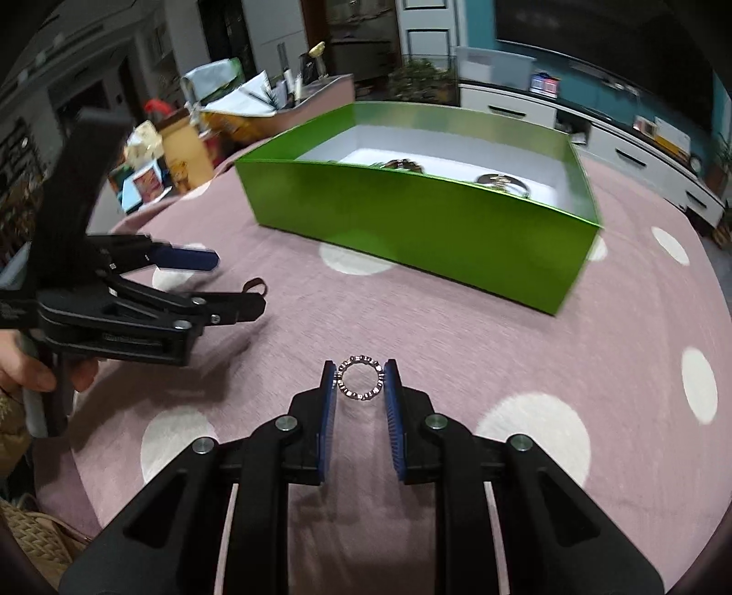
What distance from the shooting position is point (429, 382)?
0.475 ft

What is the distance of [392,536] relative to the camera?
3.70 inches

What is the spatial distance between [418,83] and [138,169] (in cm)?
178.9

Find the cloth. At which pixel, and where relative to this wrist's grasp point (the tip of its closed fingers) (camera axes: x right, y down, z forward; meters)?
(457, 348), offset (0.054, -0.006, 0.027)

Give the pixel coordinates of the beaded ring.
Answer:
(358,378)

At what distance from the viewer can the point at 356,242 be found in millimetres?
212

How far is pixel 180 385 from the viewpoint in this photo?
0.517ft

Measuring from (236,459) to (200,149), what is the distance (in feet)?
1.491

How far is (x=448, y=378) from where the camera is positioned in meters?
0.145

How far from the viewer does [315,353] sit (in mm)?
166

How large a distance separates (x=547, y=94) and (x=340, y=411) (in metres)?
1.924

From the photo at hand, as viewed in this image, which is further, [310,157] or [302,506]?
[310,157]

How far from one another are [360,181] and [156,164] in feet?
2.113

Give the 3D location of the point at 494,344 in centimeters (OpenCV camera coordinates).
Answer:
(7.9, 2.8, 15.3)

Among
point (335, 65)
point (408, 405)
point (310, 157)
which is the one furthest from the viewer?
point (335, 65)

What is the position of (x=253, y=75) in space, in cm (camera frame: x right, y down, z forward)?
(-126.9, -259.5, 234.5)

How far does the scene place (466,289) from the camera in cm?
18.3

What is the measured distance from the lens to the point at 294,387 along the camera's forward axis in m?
0.152

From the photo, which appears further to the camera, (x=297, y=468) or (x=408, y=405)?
(x=408, y=405)
